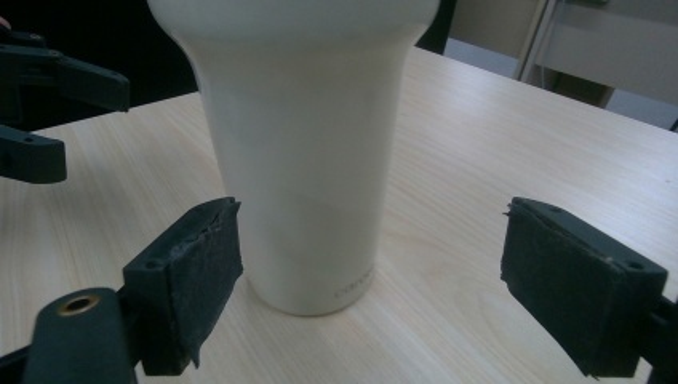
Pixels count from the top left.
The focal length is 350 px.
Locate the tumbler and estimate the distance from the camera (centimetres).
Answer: (304, 160), 12.5 cm
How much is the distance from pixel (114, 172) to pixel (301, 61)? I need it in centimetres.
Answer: Roughly 25.0 cm
